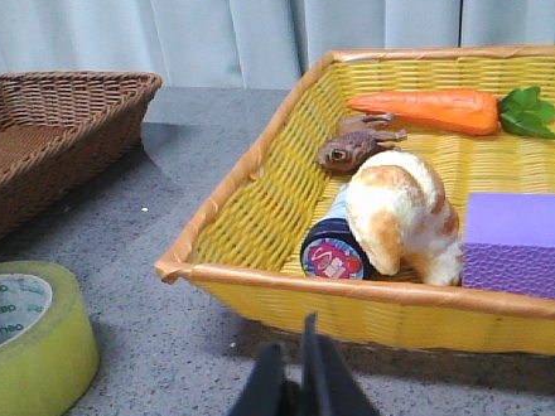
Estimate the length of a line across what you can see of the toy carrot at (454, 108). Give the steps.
Actual size: about 3.9 cm
Opposite edges: (453, 130), (455, 89)
Apparent size = sqrt((455 - 453)^2 + (130 - 89)^2) = 41 px
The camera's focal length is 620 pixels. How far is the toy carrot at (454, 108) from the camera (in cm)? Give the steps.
Distance = focal length * actual size / apparent size = 620 * 3.9 / 41 = 59.0 cm
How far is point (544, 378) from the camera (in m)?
0.33
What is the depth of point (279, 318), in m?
0.36
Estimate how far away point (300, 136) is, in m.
0.54
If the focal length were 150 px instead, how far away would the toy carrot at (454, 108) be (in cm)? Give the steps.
Distance = focal length * actual size / apparent size = 150 * 3.9 / 41 = 14.3 cm
